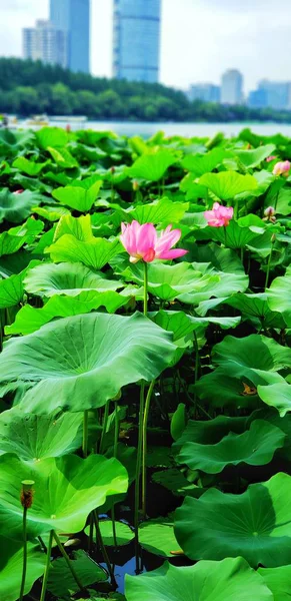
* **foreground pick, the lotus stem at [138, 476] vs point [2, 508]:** point [2, 508]
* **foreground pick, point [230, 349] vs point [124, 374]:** point [124, 374]
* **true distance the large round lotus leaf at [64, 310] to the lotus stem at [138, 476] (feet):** 2.0
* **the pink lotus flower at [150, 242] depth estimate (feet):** 11.6
